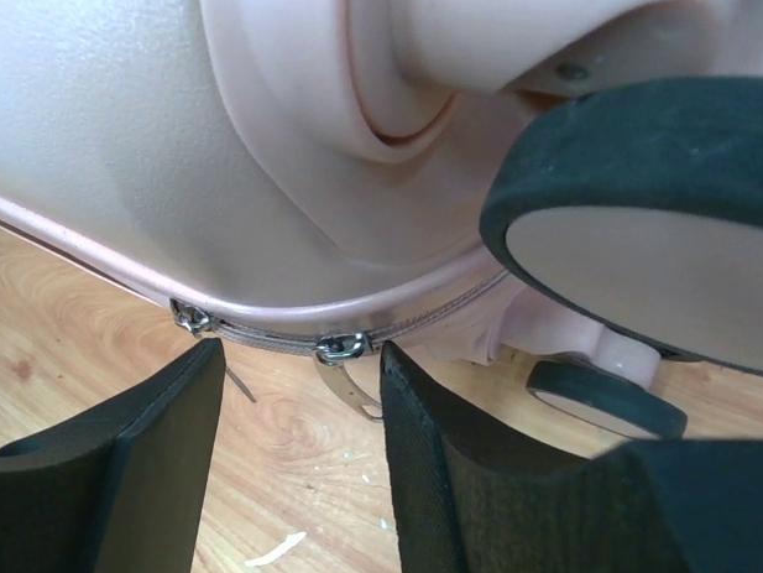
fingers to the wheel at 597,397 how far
I estimate 4.4 in.
